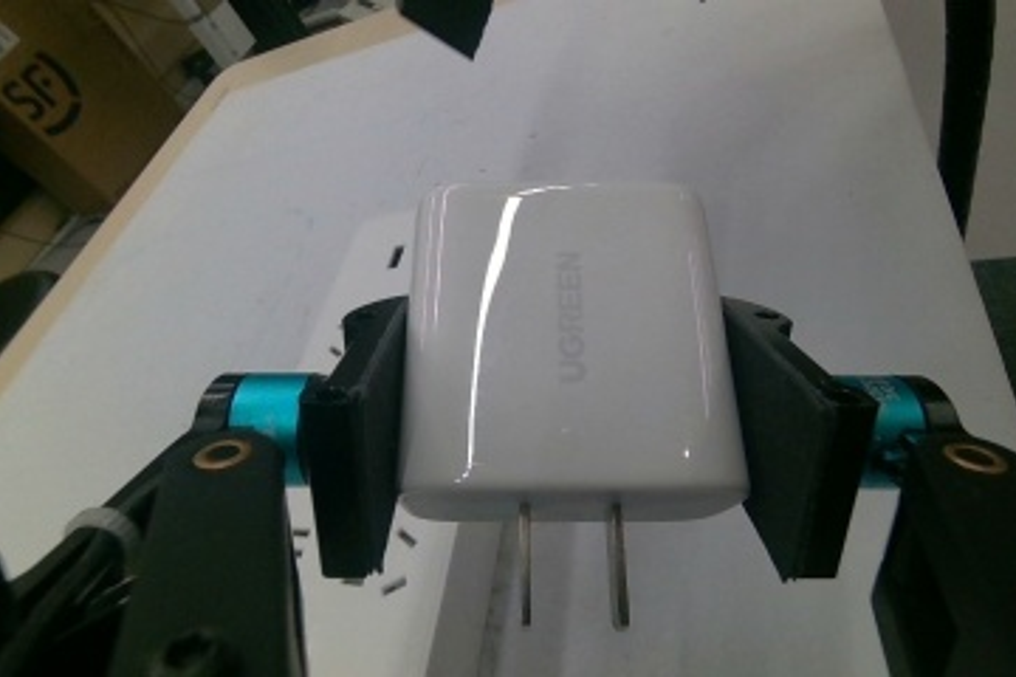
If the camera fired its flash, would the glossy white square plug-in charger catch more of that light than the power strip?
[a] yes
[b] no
a
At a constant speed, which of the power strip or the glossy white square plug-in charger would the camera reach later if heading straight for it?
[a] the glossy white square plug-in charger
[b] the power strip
b
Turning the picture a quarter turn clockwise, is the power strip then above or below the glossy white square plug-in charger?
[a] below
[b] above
b
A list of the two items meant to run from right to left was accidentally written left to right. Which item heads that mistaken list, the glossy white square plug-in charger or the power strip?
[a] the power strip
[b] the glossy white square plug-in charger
a
